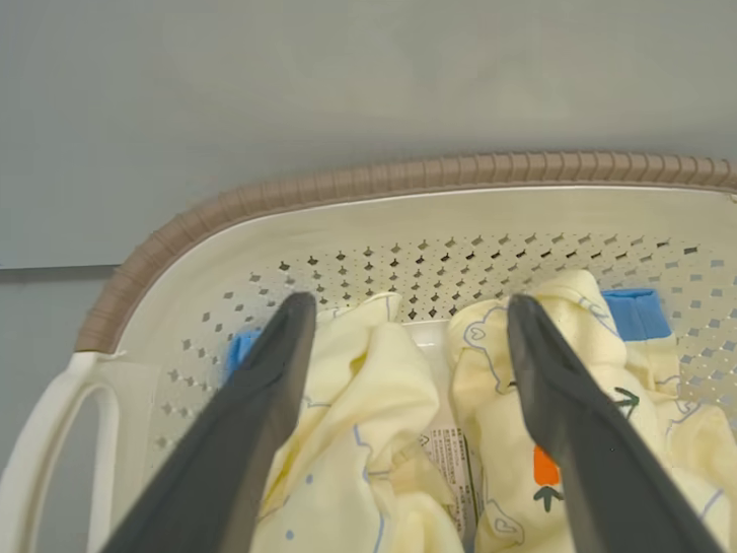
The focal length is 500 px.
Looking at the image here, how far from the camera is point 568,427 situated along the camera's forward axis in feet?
0.248

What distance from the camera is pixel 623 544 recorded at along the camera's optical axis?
0.200 feet

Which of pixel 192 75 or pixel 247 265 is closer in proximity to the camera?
pixel 192 75

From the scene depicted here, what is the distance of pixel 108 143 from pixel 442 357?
169mm

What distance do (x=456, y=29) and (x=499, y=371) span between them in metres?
0.144

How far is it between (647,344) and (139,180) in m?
0.255

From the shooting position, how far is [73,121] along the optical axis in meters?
0.167

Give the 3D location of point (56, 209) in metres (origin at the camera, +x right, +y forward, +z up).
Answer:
(-0.142, 0.236, 0.031)

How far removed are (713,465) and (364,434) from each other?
16.1 centimetres

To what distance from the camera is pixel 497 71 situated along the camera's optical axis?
0.137m

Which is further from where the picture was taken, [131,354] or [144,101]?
[131,354]

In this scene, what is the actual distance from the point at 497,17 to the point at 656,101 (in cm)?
6.6

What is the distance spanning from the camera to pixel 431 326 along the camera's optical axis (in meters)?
0.262

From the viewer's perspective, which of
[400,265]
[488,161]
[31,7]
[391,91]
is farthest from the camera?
[400,265]

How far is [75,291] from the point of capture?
0.307m

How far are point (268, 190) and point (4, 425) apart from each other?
0.217 metres

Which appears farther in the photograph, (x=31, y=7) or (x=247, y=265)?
(x=247, y=265)

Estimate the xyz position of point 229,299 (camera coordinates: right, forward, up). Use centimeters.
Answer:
(-6.0, 22.7, -1.0)

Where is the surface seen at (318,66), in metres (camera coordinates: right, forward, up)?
(-0.014, 0.138, 0.059)

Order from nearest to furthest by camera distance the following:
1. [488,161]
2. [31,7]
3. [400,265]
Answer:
[31,7] → [488,161] → [400,265]

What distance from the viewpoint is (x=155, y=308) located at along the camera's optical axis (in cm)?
19.6

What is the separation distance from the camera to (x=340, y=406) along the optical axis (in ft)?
0.668

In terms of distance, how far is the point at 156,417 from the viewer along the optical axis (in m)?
0.208
